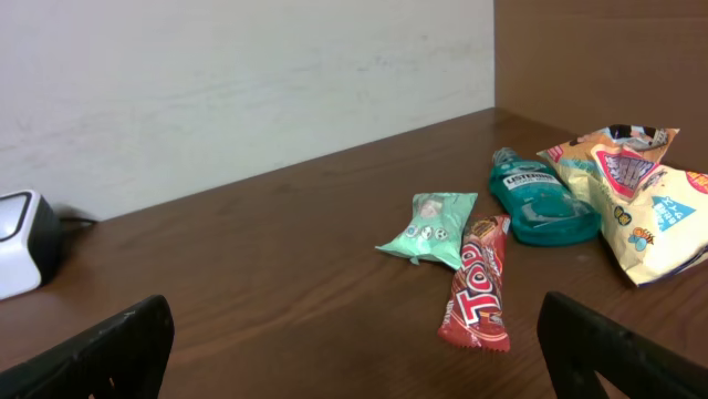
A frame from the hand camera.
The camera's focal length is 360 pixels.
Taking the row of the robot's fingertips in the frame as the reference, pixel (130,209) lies above it.
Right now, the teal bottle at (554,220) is 32 cm from the gripper tips.
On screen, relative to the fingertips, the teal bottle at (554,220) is higher.
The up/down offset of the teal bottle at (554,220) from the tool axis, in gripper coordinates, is 9 cm down.
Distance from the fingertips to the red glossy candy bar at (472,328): 21 cm.
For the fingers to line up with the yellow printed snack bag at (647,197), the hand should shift 24 cm right.
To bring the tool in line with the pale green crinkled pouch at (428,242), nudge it right.
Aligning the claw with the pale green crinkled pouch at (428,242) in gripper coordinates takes 7 cm right and 11 cm down.
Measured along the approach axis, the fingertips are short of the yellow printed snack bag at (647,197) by 20 cm.
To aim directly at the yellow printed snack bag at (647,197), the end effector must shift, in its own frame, down.
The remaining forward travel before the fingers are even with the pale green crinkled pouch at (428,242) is 23 cm.
